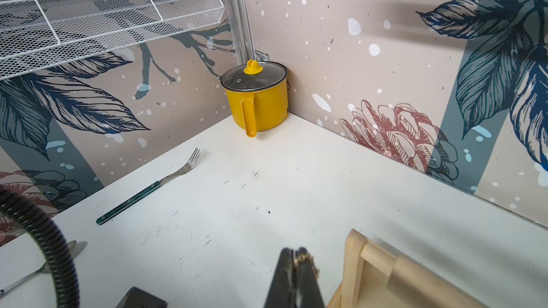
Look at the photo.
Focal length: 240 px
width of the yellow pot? Around 14.8 cm, I'd say.
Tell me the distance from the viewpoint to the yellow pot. Approximately 57.2 cm.
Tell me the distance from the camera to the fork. Roughly 55.0 cm.
